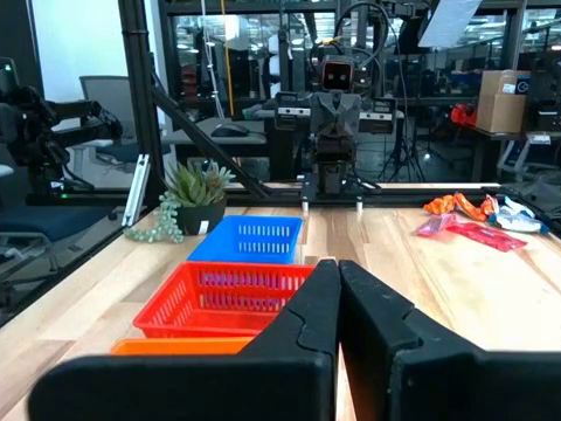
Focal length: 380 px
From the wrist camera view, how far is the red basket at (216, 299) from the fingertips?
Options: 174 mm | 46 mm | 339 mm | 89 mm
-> 339 mm
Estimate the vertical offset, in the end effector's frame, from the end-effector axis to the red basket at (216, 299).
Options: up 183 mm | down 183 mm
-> down 183 mm
